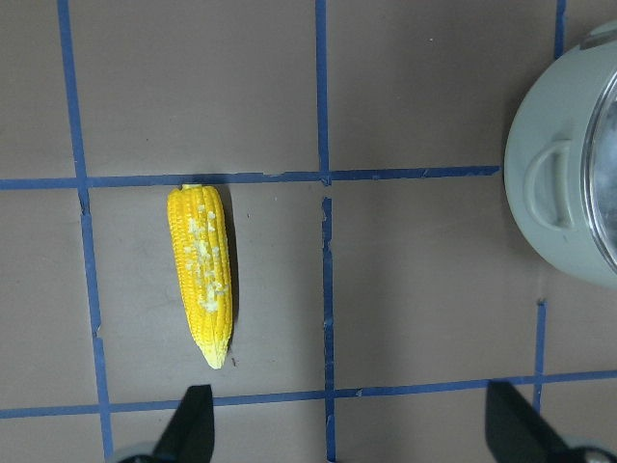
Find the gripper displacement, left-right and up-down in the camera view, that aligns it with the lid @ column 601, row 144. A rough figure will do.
206 mm to the right, 104 mm up.
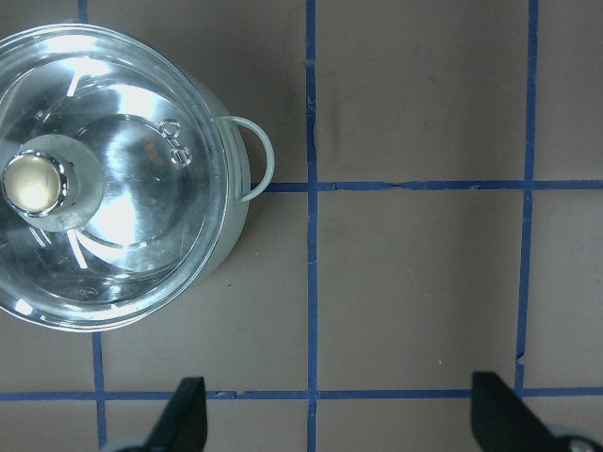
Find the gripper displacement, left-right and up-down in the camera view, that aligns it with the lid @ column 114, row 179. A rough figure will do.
179 mm to the left, 73 mm up.
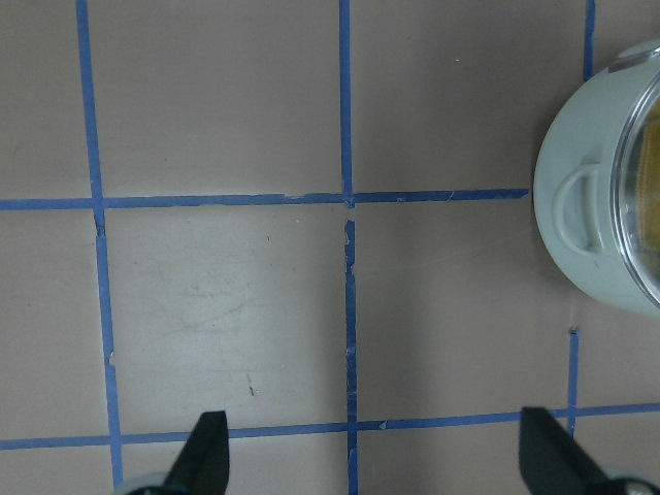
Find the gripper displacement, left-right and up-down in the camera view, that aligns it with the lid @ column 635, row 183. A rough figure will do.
213 mm to the right, 84 mm up.
